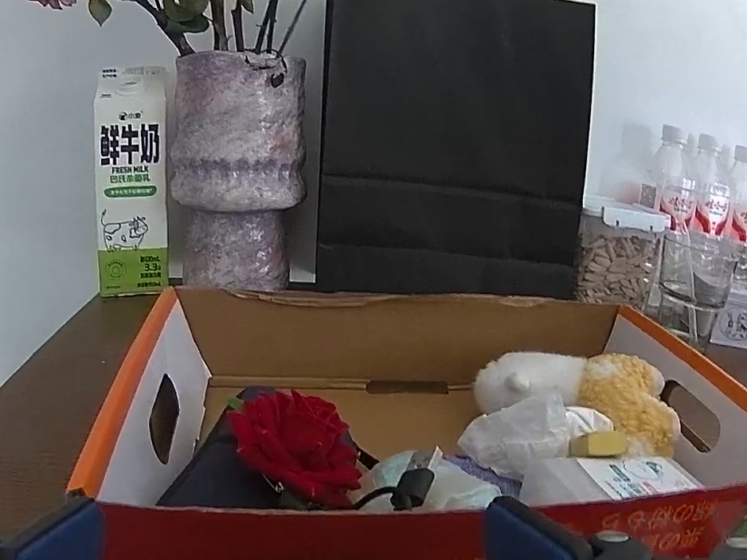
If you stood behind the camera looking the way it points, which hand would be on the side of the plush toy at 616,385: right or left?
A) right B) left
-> A
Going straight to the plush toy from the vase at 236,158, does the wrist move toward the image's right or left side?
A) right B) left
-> A
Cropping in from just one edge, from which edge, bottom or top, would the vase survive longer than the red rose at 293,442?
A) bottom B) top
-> A
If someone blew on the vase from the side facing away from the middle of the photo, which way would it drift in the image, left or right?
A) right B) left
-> A
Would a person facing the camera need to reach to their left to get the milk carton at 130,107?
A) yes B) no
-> B
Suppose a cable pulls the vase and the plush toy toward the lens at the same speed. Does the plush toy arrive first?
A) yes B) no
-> A
